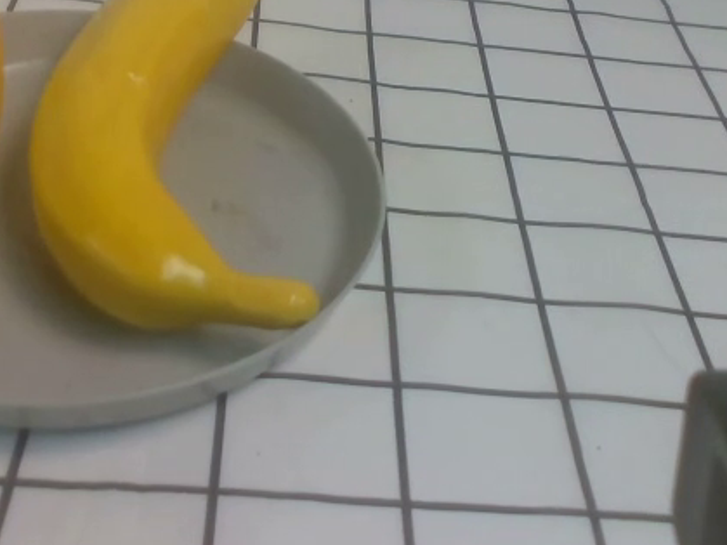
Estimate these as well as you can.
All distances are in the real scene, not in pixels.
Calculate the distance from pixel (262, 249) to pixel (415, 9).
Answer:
Close to 181 mm.
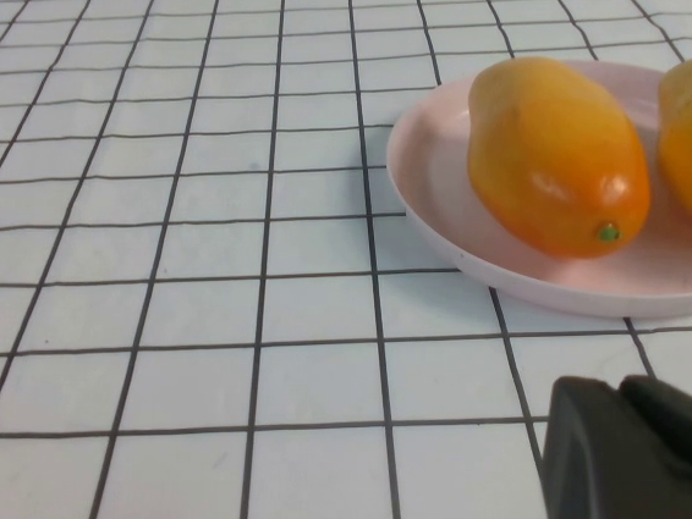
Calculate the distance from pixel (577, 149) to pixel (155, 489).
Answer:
Close to 196 mm.
